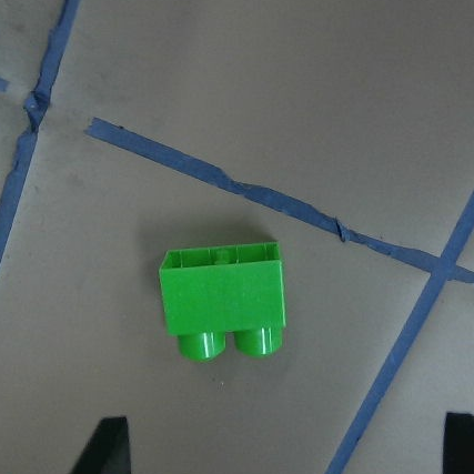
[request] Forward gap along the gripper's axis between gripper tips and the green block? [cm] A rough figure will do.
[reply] 11 centimeters
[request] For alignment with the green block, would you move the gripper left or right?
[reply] left
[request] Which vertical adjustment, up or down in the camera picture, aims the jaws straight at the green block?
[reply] up
